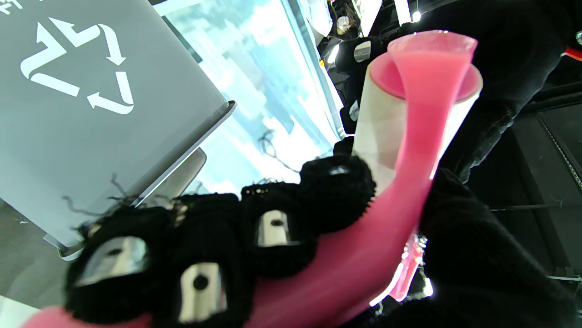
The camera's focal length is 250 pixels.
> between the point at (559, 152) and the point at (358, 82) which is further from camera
point at (559, 152)
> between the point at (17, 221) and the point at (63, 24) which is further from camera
point at (17, 221)
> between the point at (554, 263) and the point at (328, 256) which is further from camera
point at (554, 263)
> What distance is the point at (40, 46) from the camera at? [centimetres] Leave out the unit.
18.1
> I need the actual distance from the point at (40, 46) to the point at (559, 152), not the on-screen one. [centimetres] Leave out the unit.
338.3
